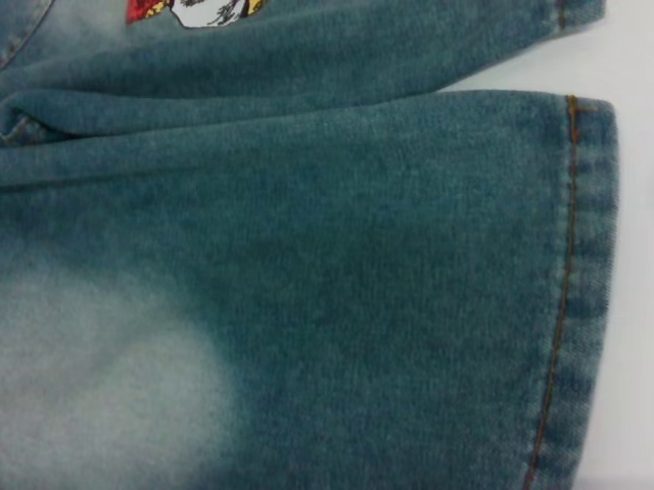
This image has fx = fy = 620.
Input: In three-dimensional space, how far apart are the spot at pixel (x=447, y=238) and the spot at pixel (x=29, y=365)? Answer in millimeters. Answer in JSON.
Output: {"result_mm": 176}
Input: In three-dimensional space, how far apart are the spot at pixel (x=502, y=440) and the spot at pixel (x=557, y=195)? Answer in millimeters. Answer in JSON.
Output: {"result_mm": 79}
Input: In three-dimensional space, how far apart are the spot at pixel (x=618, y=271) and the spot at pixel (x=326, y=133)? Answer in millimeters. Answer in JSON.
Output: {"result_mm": 108}
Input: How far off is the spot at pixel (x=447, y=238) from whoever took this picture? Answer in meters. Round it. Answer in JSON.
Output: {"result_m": 0.21}
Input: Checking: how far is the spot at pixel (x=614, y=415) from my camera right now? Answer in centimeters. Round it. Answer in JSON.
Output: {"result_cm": 18}
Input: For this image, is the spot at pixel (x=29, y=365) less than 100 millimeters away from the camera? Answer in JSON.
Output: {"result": false}
